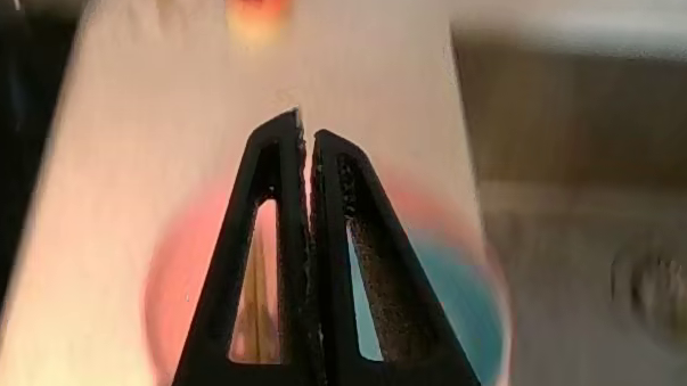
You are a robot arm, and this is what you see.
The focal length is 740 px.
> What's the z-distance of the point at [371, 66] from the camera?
0.573m or so.
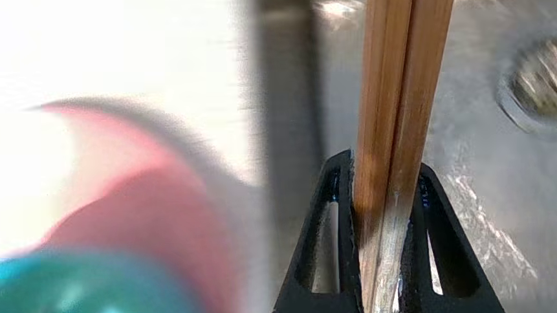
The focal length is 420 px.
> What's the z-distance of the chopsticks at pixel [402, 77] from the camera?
0.083m or so.
